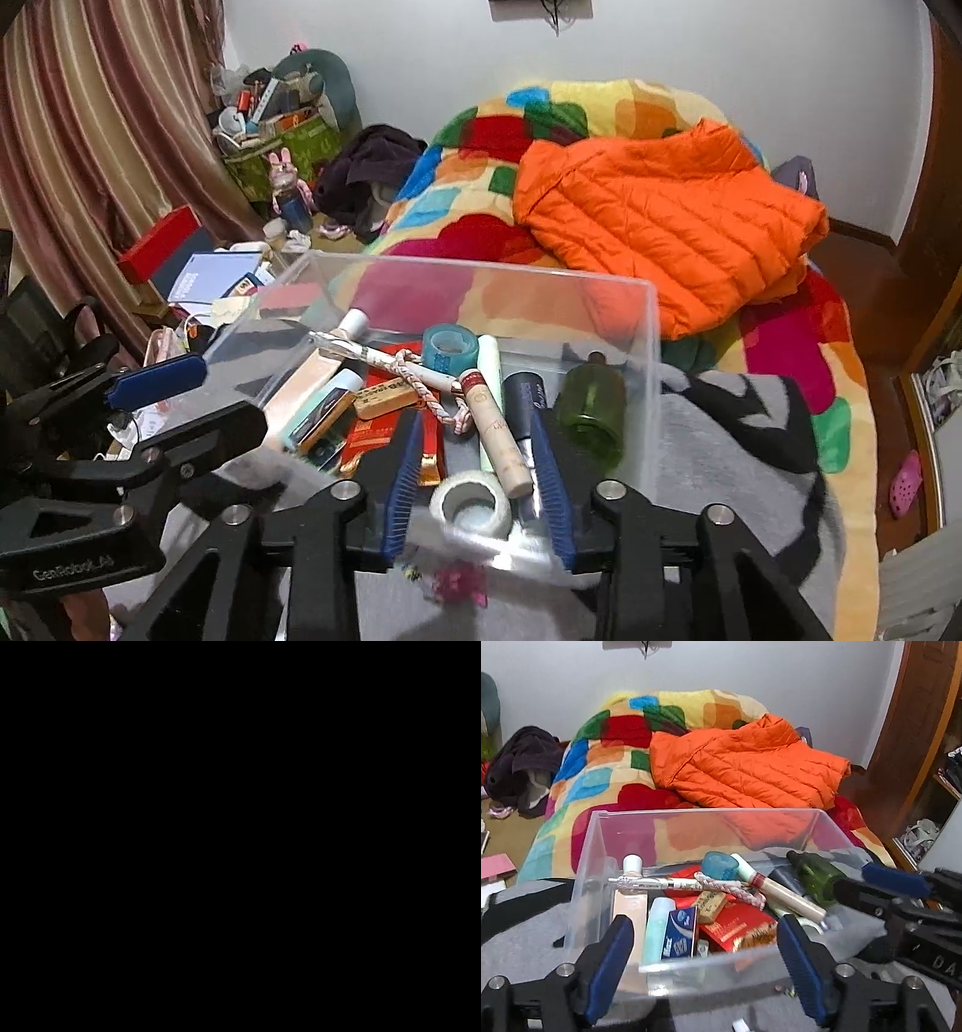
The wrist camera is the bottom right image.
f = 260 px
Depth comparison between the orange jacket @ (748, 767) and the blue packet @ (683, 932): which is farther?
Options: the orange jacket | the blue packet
the orange jacket
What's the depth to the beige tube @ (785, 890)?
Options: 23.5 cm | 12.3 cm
23.5 cm
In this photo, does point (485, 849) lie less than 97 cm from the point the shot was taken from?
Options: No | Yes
Yes
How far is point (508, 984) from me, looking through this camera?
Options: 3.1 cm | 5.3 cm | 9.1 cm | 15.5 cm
5.3 cm
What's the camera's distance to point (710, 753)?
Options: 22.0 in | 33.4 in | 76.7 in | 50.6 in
22.0 in
